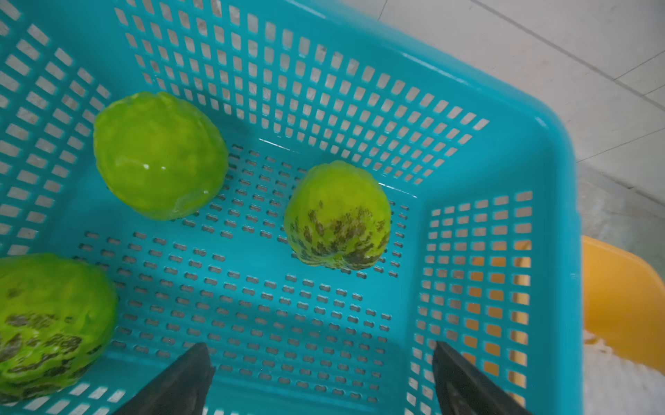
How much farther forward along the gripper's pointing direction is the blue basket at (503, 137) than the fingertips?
105 mm along the approach axis.
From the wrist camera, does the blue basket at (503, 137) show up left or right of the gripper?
Right, judging by the image.
